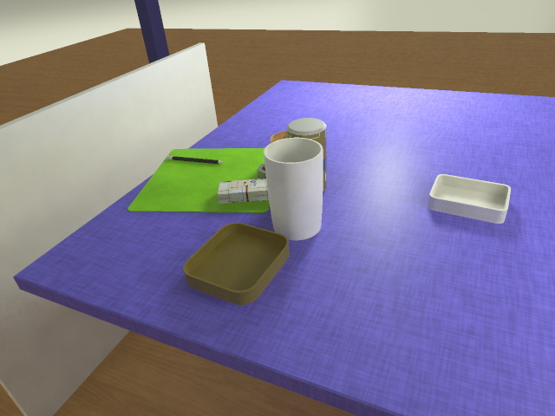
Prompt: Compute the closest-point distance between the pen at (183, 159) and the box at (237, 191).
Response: 4 inches

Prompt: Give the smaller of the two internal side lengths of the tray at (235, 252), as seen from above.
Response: 4 inches

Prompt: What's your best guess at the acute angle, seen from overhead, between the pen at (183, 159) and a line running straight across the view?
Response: 18°

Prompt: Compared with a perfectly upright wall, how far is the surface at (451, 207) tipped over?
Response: 0°

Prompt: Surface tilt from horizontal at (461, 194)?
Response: 0°

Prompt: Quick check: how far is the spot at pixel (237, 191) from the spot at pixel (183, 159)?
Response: 8 inches

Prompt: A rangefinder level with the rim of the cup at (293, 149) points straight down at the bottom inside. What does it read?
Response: 5 inches

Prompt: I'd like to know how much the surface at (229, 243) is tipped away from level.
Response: 0°

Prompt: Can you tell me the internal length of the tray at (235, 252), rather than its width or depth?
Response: 5 inches

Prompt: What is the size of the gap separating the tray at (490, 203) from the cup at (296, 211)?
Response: 7 inches

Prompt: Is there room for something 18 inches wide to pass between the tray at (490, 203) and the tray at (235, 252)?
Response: No

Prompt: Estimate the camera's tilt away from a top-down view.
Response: 56°

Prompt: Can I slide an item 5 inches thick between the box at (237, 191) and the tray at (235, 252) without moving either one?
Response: No

